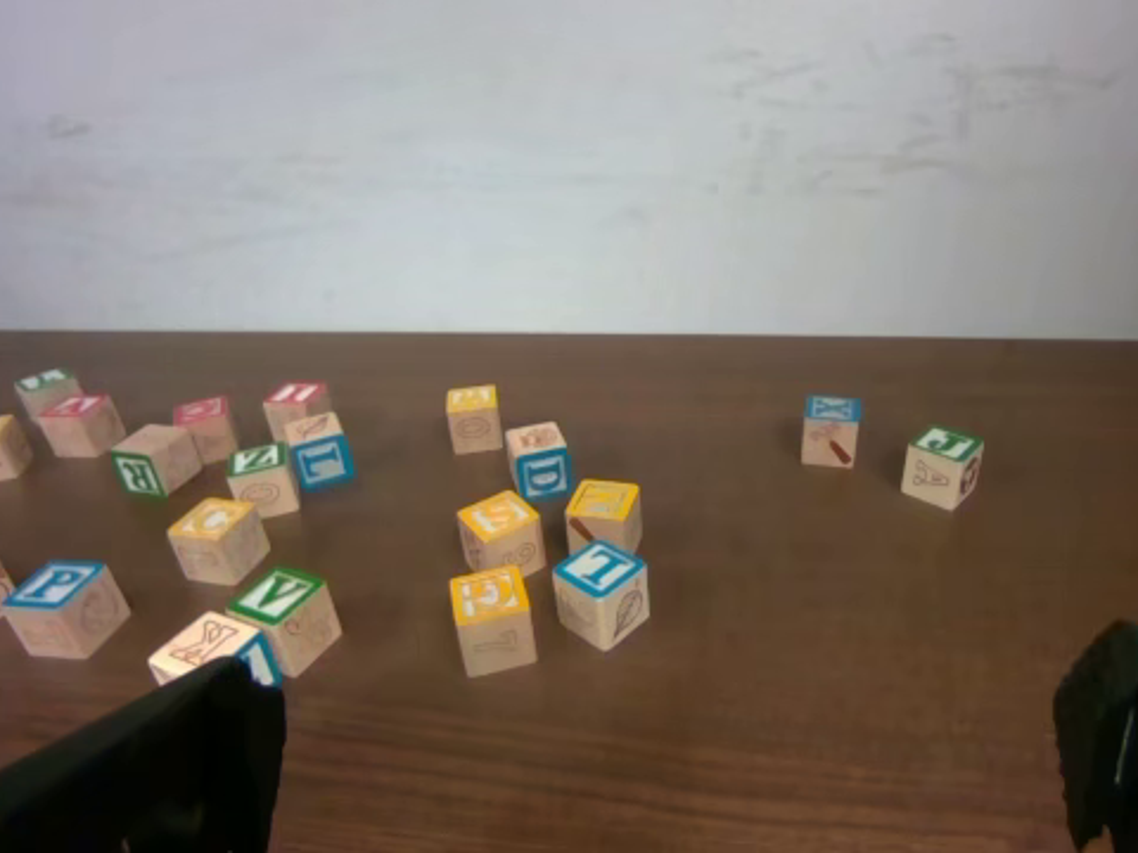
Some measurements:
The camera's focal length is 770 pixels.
How far off is the cube located at (603,576) from whoever took this picture in cm?
32.8 cm

width check, the cube located at (603,576) vs 2 cm: is it wider
Yes or no?
yes

